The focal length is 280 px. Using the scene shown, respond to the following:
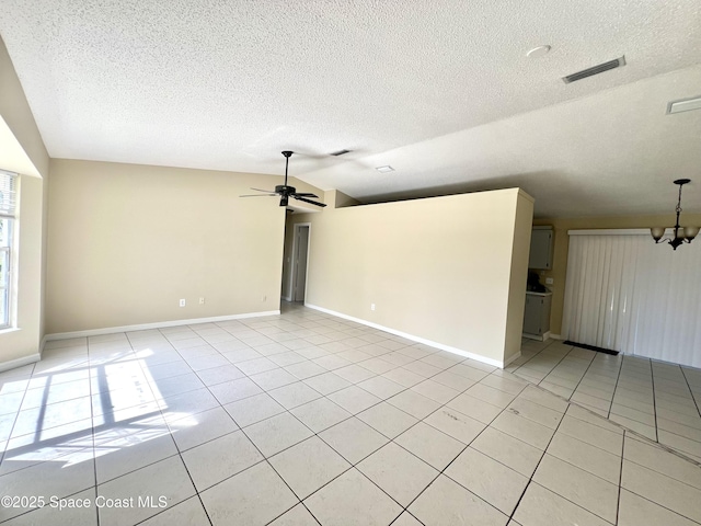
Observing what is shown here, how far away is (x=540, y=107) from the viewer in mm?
2580

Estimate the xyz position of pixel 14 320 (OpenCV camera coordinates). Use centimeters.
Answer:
(-374, 64, 312)

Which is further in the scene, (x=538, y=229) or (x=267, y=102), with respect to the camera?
(x=538, y=229)

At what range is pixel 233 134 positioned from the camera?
11.0 feet

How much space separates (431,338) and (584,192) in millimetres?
3217

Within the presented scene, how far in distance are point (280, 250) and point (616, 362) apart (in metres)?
6.22

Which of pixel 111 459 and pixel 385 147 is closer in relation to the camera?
pixel 111 459

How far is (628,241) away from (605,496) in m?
4.87

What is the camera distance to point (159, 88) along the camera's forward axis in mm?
2305

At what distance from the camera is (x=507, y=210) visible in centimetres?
383

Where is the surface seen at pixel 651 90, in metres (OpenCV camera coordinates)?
(2.38, -1.37, 2.22)

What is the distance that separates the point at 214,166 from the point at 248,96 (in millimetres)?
2688

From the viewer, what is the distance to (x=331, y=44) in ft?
6.00

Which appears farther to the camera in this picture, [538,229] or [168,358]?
[538,229]

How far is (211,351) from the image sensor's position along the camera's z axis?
387cm

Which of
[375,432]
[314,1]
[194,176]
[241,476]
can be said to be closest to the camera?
[314,1]

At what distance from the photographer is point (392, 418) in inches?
98.6

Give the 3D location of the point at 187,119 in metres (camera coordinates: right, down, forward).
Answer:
(-1.70, -1.49, 2.92)

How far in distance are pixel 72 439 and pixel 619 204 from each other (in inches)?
280

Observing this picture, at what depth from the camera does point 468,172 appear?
4.26 meters

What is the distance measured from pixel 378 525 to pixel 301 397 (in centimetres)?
143

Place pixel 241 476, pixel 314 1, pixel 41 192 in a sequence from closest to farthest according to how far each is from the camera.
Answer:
pixel 314 1
pixel 241 476
pixel 41 192

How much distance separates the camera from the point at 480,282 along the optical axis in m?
4.09
